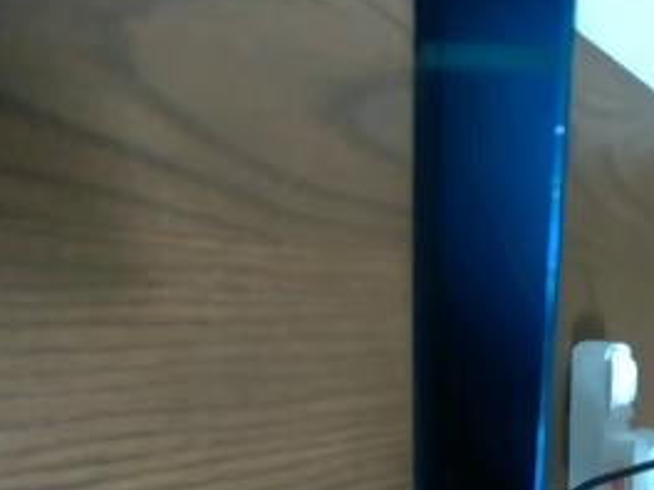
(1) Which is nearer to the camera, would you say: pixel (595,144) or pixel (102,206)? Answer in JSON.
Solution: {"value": "pixel (102,206)"}
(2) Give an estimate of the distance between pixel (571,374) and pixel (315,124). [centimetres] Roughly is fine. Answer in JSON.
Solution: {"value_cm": 28}
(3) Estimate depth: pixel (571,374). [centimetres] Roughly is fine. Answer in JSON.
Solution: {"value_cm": 51}
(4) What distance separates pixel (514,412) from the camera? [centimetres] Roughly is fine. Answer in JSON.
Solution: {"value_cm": 6}
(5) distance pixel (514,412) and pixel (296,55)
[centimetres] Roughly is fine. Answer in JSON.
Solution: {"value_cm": 27}
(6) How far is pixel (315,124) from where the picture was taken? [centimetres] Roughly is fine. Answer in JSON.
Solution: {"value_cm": 32}
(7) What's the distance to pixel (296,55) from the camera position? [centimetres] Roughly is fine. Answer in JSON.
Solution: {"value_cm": 32}
